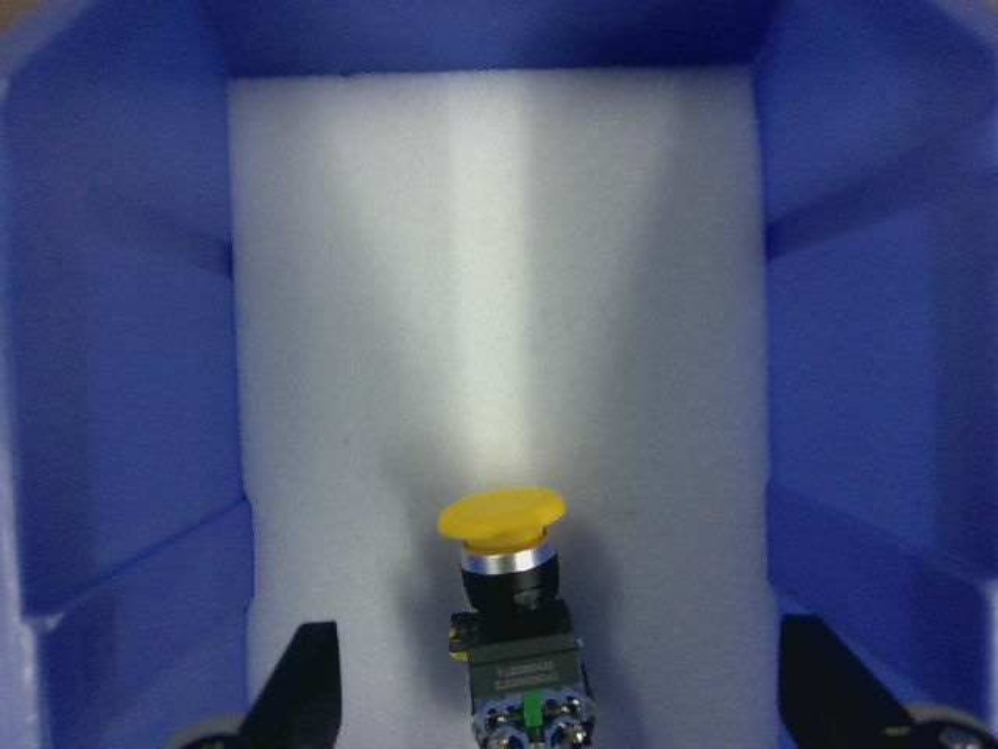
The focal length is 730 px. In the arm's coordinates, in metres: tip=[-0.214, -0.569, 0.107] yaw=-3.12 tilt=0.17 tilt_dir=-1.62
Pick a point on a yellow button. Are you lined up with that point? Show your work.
Yellow button: pixel (507, 599)
Going straight down, the gripper lands at: (541, 583)
Offset right in the picture ≈ -0.010 m
Offset up in the picture ≈ -0.005 m
Picture right, in the arm's axes = (cos(yaw), sin(yaw)) = (cos(-3.12), sin(-3.12)) = (-1.000, -0.022)
Picture up, in the arm's axes = (-sin(yaw), cos(yaw)) = (0.022, -1.000)
Move = offset right · picture right + offset up · picture up = -0.010 · (-1.000, -0.022) + (-0.005) · (0.022, -1.000) = (0.010, 0.005) m
Goal = tip + move = (-0.214, -0.569) + (0.010, 0.005) = (-0.204, -0.564) m
Distance to move = √(0.010² + 0.005²) = 0.011 m
Lined up (within 0.02 m)? 0.011 < 0.02, so yes
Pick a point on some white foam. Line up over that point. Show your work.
White foam: pixel (499, 266)
Going straight down, the gripper lands at: (541, 583)
Offset right in the picture ≈ -0.011 m
Offset up in the picture ≈ 0.097 m
Picture right, in the arm's axes = (cos(yaw), sin(yaw)) = (cos(-3.12), sin(-3.12)) = (-1.000, -0.022)
Picture up, in the arm's axes = (-sin(yaw), cos(yaw)) = (0.022, -1.000)
Move = offset right · picture right + offset up · picture up = -0.011 · (-1.000, -0.022) + 0.097 · (0.022, -1.000) = (0.013, -0.097) m
Goal = tip + move = (-0.214, -0.569) + (0.013, -0.097) = (-0.201, -0.666) m
Distance to move = √(0.013² + (-0.097)²) = 0.098 m
Lined up to begin with (within 0.02 m)? 0.098 ≥ 0.02, so no
